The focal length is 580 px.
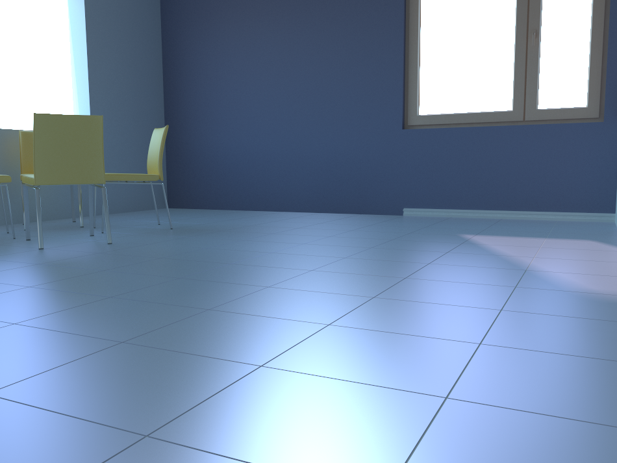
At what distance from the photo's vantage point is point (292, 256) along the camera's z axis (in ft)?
8.86

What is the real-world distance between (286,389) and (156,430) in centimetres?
26

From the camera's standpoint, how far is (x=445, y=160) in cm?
464

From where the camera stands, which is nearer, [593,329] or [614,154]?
[593,329]

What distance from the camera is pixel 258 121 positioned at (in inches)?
211

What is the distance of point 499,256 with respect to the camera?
8.67ft

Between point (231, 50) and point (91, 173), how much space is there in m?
2.71

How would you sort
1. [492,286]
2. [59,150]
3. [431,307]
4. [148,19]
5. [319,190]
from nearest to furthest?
1. [431,307]
2. [492,286]
3. [59,150]
4. [319,190]
5. [148,19]

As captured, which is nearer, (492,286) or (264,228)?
(492,286)

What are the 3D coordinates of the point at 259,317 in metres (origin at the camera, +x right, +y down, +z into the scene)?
(-0.14, 0.24, 1.60)

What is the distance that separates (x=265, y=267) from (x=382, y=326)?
983 millimetres

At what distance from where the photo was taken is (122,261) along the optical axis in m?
2.58

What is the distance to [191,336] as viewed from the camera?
1.42 meters

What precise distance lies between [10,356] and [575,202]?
13.2ft

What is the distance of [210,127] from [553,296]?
431 cm

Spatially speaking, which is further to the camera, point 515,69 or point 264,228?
point 515,69

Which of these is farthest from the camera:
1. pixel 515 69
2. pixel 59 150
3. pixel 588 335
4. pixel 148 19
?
pixel 148 19

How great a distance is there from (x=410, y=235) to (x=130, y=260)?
1.67 metres

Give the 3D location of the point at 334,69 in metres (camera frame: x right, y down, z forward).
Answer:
(0.22, -1.40, 4.98)

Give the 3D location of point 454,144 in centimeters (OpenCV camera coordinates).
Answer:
(116, -69, 460)

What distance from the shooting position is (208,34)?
5494mm

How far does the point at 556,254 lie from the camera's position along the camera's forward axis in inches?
106

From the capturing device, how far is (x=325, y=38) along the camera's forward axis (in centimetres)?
499
